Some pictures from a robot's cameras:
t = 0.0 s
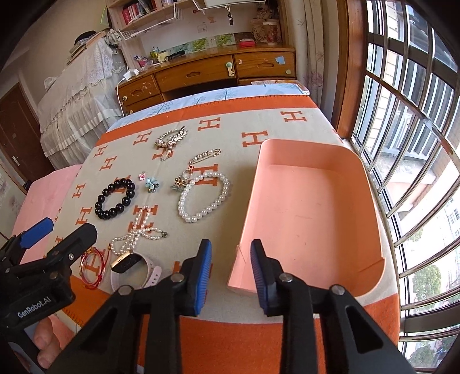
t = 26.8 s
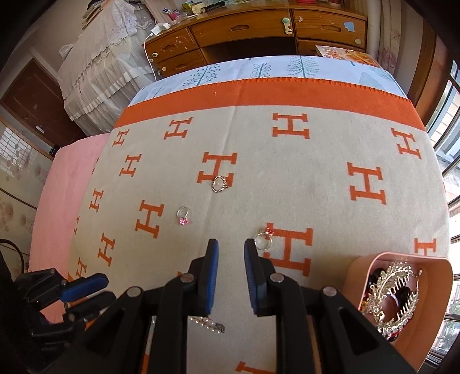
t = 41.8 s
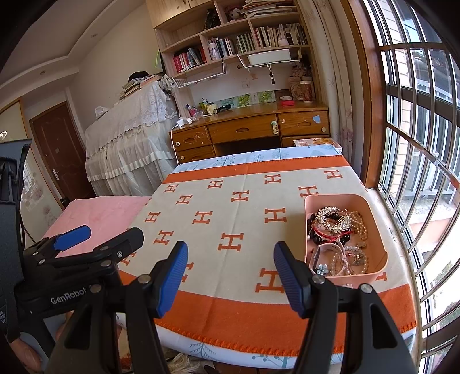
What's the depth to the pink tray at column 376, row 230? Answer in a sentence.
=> It's 0.203 m away.
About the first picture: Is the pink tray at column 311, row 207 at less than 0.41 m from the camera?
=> yes
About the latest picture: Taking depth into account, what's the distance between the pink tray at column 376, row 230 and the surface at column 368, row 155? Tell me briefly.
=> 0.770 m or so.
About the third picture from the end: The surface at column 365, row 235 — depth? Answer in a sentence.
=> The depth is 0.139 m.
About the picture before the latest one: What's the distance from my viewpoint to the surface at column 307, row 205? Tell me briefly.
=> 0.159 m, roughly.
